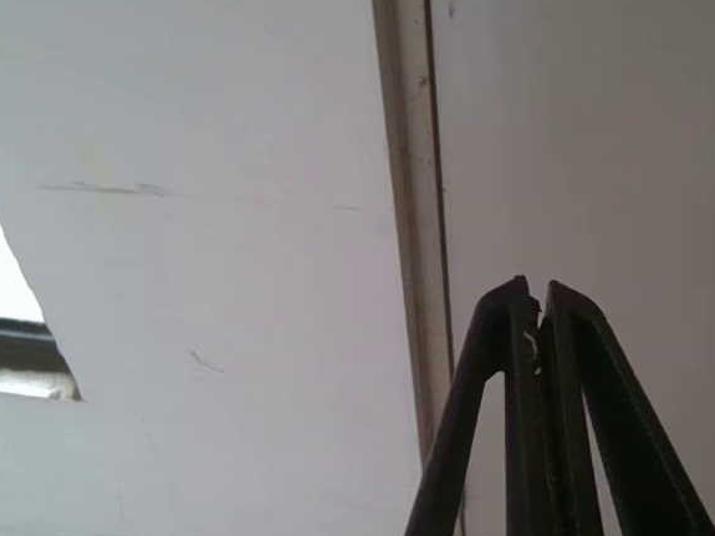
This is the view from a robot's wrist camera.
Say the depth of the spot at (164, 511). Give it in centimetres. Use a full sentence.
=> The spot at (164, 511) appears at a camera distance of 104.8 centimetres.
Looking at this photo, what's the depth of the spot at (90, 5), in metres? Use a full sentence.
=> The spot at (90, 5) appears at a camera distance of 0.651 metres.
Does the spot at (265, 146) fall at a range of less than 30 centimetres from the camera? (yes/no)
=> No
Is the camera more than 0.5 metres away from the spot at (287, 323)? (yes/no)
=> Yes
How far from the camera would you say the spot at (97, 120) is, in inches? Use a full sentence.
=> Relative to the camera, the spot at (97, 120) sits at a depth of 28.0 inches.
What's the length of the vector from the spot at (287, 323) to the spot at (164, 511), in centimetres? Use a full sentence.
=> The distance of the spot at (287, 323) from the spot at (164, 511) is about 40.8 centimetres.
